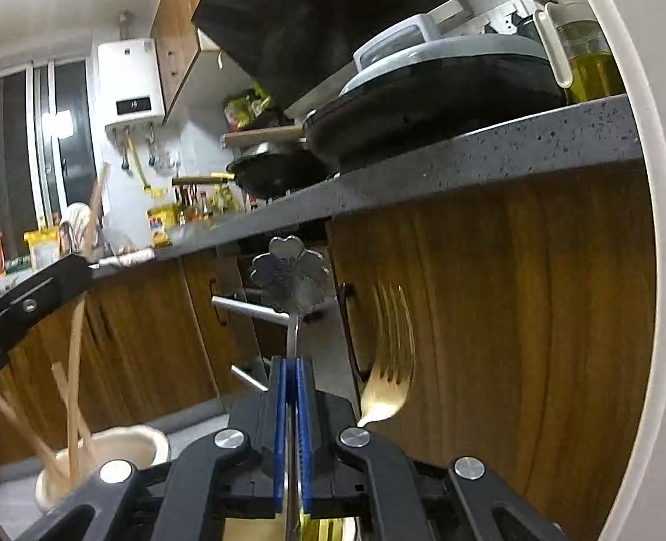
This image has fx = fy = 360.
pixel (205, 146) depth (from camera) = 1.75 m
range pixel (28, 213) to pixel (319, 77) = 1.73 m
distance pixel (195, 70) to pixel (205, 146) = 0.49 m
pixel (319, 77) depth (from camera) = 1.14 m
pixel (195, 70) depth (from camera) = 1.32 m
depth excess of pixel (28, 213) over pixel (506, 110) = 1.18 m
